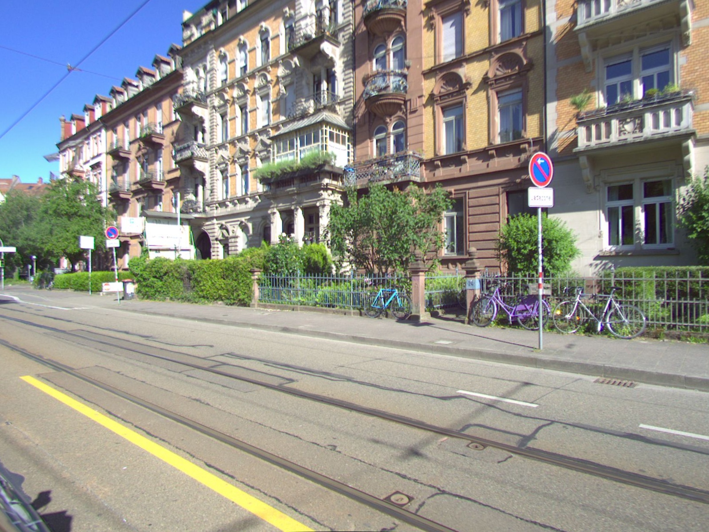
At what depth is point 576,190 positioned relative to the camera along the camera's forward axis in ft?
49.0

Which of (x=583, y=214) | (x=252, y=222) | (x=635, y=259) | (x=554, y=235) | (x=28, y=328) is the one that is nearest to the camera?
(x=554, y=235)

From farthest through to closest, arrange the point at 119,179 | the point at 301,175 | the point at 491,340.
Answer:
the point at 119,179 → the point at 301,175 → the point at 491,340

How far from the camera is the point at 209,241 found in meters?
29.7

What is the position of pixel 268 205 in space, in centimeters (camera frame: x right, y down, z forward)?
(-505, -340, 2571)

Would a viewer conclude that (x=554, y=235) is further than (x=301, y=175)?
No

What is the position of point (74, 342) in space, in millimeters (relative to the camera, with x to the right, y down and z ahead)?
(-6275, 1665, 9830)

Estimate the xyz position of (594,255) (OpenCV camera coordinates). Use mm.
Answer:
(7864, -344, 14596)

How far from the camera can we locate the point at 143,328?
12.5m

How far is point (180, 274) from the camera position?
20.6 metres

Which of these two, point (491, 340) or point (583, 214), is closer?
point (491, 340)

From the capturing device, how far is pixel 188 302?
20.0 m

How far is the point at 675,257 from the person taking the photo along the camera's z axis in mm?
13207

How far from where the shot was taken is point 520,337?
29.7ft

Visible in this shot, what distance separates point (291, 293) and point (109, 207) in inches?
1245

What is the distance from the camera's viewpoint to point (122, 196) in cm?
3797

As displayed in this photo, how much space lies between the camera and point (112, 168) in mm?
41090

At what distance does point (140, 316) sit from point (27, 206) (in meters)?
57.7

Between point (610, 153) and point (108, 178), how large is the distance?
41.9 m

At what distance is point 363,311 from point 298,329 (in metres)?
2.65

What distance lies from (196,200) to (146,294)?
35.7 feet

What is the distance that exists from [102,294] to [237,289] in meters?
15.5
